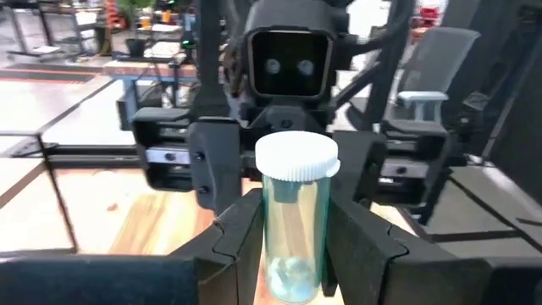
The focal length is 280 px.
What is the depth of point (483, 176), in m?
2.367
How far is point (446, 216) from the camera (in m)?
1.849
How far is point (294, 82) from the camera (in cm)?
16.3
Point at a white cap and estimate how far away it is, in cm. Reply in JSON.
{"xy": [296, 153], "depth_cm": 9.0}
